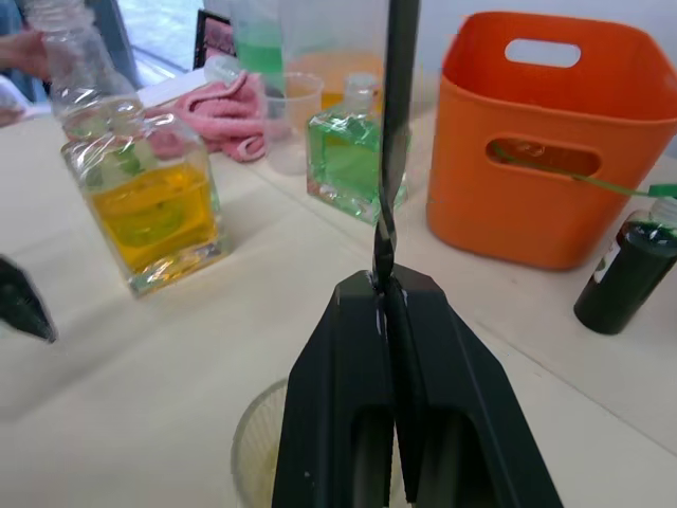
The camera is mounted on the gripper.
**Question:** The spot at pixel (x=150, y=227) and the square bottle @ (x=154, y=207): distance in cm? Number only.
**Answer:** 1.6

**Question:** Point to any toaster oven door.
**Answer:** not found

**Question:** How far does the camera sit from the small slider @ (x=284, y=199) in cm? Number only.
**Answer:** not found

